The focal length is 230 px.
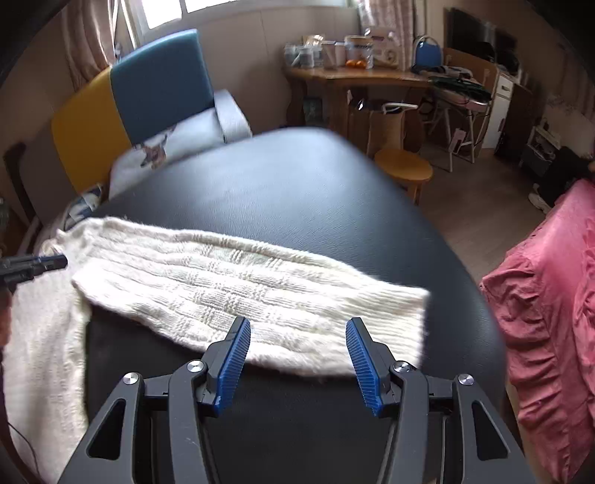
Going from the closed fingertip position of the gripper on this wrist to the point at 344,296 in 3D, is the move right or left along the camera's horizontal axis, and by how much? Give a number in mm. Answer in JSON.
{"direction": "right", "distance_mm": 41}

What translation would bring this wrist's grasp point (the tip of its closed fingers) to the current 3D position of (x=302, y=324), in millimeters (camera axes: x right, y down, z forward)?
(4, 16, 58)

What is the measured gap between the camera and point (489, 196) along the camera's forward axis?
3.171 feet

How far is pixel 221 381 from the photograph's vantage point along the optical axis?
0.074 m

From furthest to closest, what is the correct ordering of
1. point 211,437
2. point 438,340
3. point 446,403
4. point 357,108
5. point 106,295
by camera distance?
1. point 357,108
2. point 106,295
3. point 438,340
4. point 211,437
5. point 446,403

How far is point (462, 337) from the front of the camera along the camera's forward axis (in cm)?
16.9

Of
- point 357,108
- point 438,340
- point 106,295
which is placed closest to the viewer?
point 438,340

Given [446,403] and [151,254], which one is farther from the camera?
[151,254]

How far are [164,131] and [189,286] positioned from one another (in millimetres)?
734

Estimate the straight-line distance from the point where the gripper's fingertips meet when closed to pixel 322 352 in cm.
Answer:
5.9

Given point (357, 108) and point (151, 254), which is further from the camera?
point (357, 108)

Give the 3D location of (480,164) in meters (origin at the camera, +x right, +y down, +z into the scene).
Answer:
(1.322, -0.702, 1.135)

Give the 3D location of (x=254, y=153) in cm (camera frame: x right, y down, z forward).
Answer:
(-7.1, -18.5, 35.8)

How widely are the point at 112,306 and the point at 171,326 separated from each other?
0.307 ft

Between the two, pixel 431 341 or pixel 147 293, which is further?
pixel 147 293

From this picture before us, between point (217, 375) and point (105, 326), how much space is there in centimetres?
24.9

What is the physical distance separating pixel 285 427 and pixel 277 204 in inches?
9.55

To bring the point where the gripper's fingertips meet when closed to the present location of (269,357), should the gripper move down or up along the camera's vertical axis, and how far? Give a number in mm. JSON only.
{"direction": "down", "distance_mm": 39}

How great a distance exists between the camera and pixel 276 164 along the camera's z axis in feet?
1.085

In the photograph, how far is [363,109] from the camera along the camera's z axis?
72.6cm

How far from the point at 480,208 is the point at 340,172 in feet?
3.724

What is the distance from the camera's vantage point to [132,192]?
1.185 ft

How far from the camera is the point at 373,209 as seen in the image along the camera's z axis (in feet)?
0.861

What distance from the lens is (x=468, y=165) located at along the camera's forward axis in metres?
1.125

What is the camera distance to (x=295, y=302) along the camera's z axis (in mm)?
200

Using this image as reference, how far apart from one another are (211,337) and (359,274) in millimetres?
148

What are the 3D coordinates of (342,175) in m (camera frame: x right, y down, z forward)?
(0.065, -0.121, 0.301)
